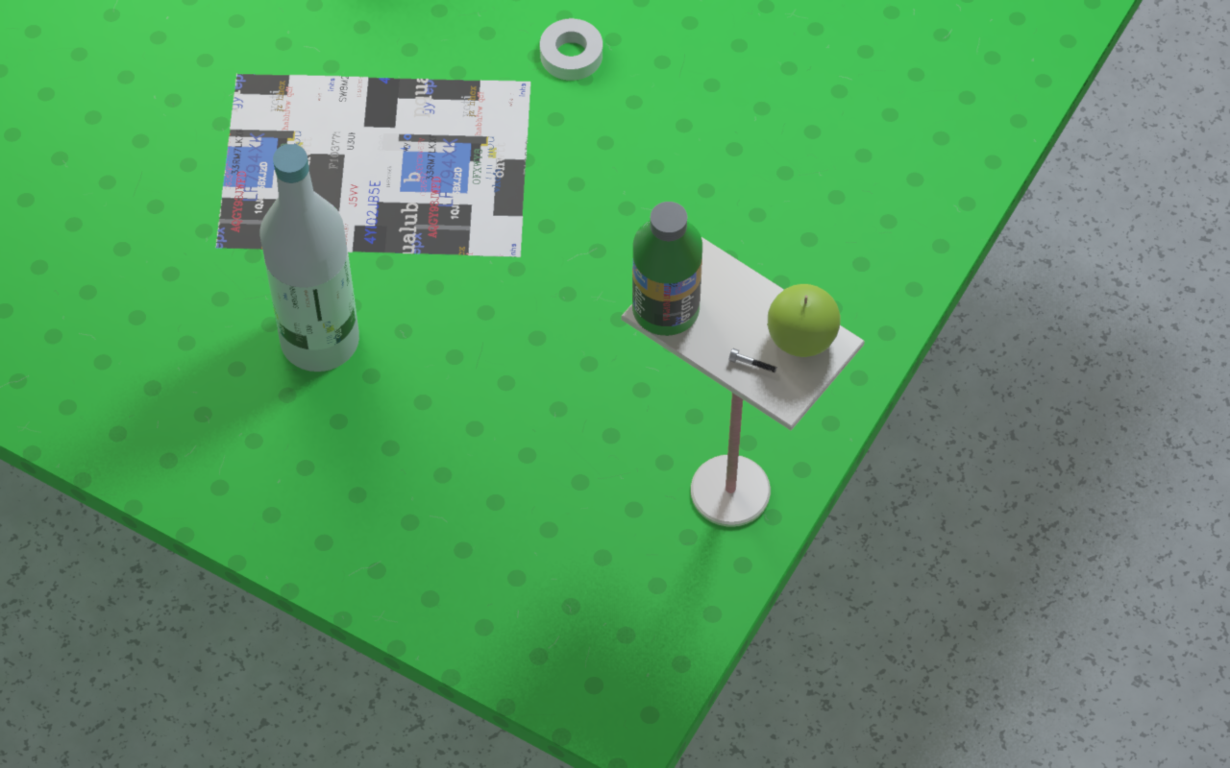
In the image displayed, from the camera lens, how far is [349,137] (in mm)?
2942

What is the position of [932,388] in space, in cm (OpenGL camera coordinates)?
(40.9, -0.6, -380.4)

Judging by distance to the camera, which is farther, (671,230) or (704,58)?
(704,58)

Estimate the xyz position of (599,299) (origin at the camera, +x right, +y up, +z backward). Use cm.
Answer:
(-1.5, 8.2, -284.7)

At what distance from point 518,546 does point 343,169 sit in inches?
17.97

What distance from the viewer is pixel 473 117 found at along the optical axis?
295.4cm

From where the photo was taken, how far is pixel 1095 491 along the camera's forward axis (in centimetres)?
372.9

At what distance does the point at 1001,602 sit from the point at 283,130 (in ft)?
3.914

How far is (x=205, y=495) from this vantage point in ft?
8.981

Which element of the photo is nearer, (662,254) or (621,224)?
(662,254)

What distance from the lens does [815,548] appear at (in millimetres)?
3687

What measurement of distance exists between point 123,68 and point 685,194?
587 mm

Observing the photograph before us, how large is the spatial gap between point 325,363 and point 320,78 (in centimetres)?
34.4

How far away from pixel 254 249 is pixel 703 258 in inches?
21.85

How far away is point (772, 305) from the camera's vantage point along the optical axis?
245.0cm

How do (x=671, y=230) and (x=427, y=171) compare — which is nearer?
(x=671, y=230)

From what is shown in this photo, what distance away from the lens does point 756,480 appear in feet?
8.981

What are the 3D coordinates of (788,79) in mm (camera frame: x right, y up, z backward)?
(175, 308, -2979)

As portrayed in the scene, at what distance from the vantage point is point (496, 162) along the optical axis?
2927mm

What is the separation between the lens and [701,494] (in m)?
2.730

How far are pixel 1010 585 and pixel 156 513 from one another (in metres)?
1.313
